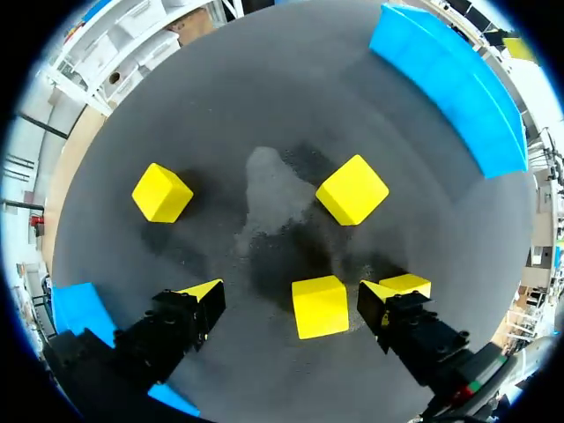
**Question:** Where along the depth axis is the spot at pixel [318, 78], counting from the camera, in inches? No need to be exact.
**Answer:** approximately 5 inches

**Question:** Taking 11 inches as the threshold, is the spot at pixel [400, 120] beyond it from the camera?
**Answer:** no

**Question:** So how far is the spot at pixel [189, 110] from the spot at pixel [311, 263], in inches? No need to be exact.
**Answer:** approximately 7 inches

**Question:** Camera distance of the spot at pixel [405, 202], in inches? No need to be exact.
**Answer:** approximately 5 inches

